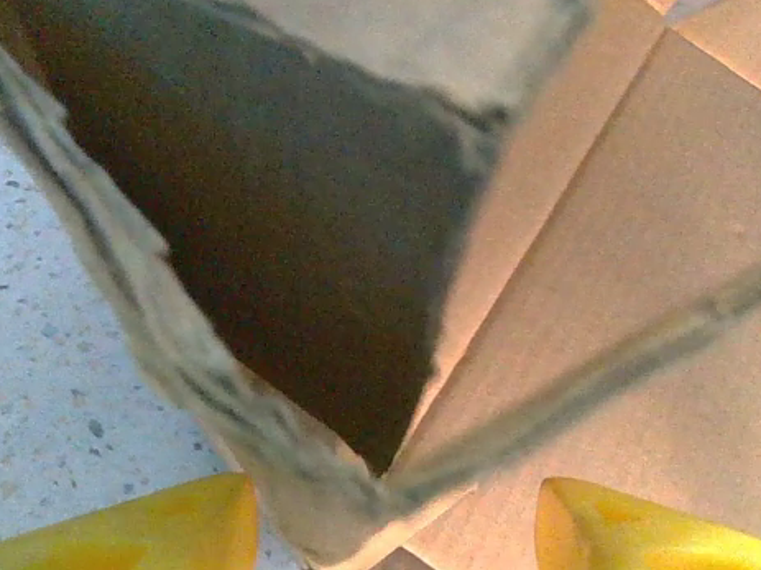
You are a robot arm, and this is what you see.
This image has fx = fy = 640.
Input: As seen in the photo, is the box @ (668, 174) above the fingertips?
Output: Yes
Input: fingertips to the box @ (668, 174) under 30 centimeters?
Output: Yes
